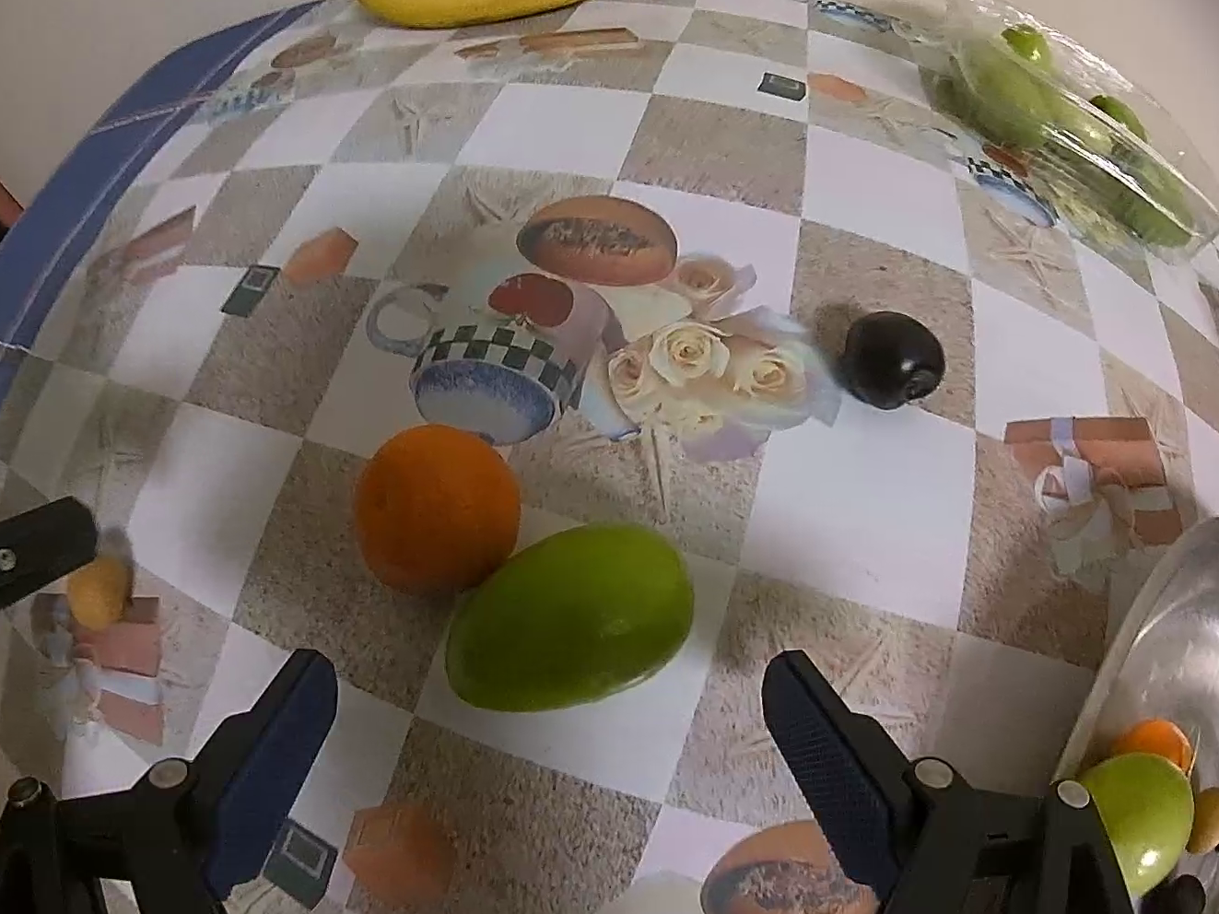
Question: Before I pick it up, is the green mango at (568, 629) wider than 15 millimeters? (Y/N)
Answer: Y.

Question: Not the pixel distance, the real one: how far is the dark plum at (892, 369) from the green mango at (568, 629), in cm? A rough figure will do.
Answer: Estimated: 11 centimeters.

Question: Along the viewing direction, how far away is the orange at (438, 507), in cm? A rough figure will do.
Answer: Approximately 12 centimeters.

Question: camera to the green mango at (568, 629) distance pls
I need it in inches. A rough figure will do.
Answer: It's about 4 inches away.

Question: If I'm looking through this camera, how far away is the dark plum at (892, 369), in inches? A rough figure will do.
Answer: 5 inches.

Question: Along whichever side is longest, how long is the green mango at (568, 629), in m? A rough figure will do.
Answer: I'd put the green mango at (568, 629) at 0.05 meters.

